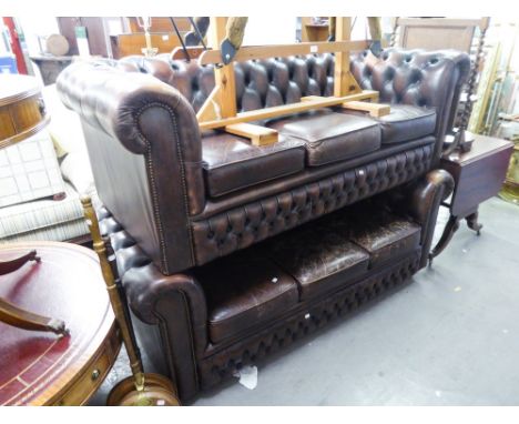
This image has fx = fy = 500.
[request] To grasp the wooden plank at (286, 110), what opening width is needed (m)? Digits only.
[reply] 0.04
